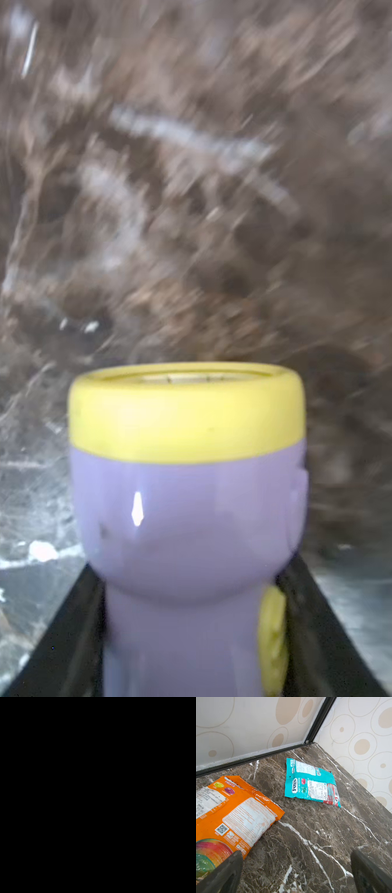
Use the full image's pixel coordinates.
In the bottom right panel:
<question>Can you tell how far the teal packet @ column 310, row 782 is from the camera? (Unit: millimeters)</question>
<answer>297 mm.</answer>
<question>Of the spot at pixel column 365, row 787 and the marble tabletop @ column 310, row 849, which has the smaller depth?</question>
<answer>The marble tabletop @ column 310, row 849, it seems.</answer>
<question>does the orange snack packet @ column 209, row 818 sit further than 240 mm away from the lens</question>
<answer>No.</answer>
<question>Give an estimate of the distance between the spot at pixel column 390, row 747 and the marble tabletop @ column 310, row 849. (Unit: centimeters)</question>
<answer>About 47.3 cm, straight-line.</answer>
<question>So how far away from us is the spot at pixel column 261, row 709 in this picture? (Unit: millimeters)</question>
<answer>The depth is 283 mm.</answer>
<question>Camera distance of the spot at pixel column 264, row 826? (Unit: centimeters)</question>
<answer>The spot at pixel column 264, row 826 sits about 18.0 cm away.</answer>
